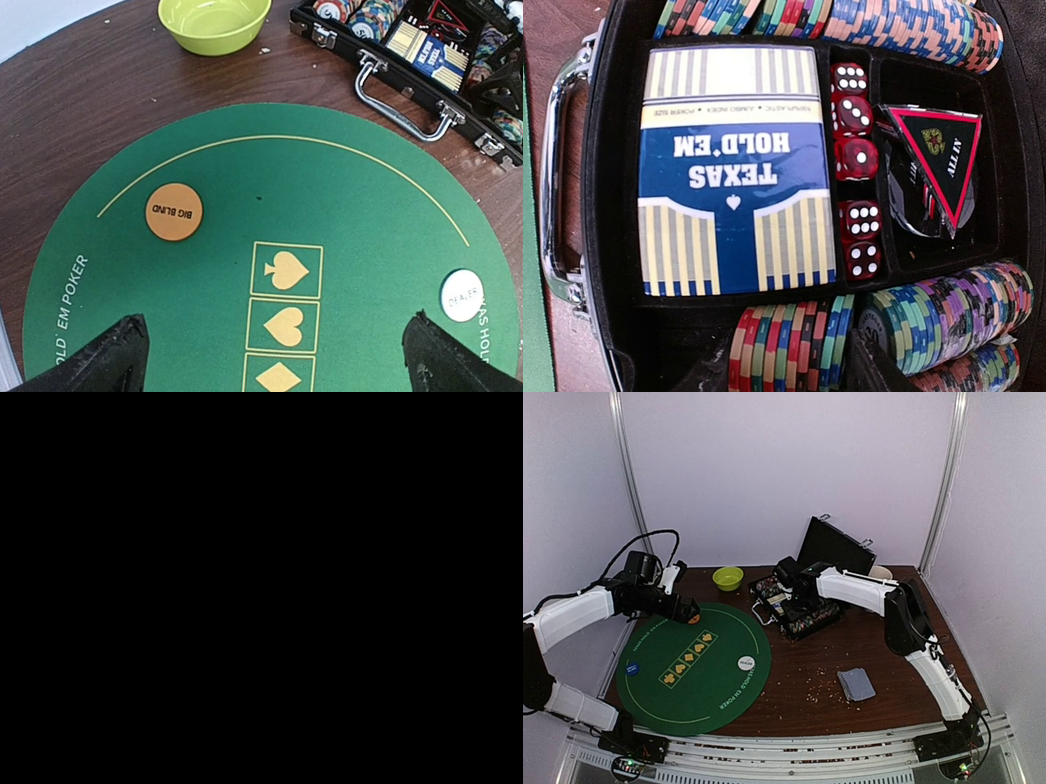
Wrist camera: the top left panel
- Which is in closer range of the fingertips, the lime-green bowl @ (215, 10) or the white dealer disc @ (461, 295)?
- the white dealer disc
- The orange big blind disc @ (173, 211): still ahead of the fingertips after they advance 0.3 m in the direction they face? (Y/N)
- N
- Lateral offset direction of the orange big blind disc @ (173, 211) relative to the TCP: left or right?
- left
